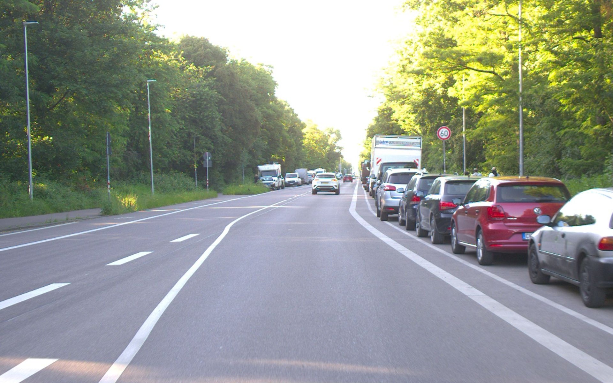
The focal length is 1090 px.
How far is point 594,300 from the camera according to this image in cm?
1236

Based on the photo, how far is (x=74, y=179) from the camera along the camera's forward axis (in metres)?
59.4

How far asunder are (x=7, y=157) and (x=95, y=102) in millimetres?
16357

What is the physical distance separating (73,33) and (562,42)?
81.5 feet

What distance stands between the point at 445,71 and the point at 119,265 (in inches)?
1798

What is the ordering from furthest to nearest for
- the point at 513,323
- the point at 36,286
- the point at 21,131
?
the point at 21,131 → the point at 36,286 → the point at 513,323

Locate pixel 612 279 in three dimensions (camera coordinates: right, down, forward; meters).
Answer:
(3.32, 0.98, 11.80)

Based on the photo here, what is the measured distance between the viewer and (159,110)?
7913 cm

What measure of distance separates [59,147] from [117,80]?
4.64 m

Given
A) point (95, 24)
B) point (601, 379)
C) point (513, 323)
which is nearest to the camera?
point (601, 379)

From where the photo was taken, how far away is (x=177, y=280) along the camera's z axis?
15.4 metres

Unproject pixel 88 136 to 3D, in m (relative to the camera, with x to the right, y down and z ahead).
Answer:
(-11.46, -2.68, 58.11)

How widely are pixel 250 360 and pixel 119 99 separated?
54.3 meters

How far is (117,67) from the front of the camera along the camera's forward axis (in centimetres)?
5909

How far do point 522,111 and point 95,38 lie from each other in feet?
73.6

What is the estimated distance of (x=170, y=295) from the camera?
13502 millimetres

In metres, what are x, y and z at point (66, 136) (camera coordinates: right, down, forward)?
(-12.35, -2.63, 56.88)

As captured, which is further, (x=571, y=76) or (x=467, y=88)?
(x=467, y=88)

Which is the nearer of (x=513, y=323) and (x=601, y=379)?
(x=601, y=379)

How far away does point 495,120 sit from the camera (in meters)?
67.6

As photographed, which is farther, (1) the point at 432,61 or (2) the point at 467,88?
(1) the point at 432,61

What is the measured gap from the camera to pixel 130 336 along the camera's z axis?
399 inches

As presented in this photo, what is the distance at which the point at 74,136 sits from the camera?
57.4 m
